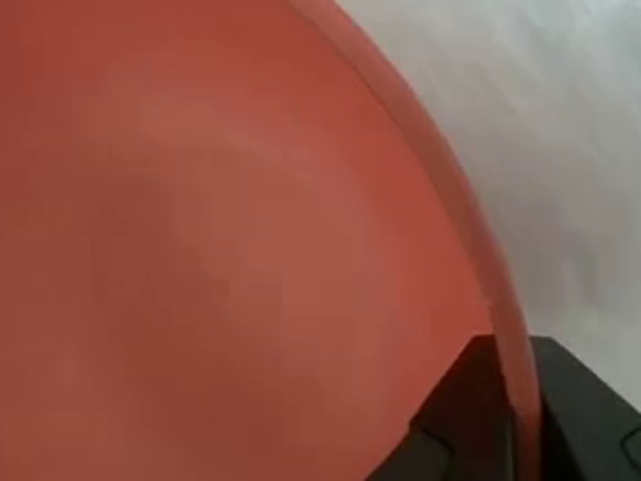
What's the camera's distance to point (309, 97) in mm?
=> 115 mm
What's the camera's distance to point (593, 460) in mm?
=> 62 mm
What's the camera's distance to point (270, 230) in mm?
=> 131 mm
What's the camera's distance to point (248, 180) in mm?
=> 129 mm
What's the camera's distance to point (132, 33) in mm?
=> 120 mm
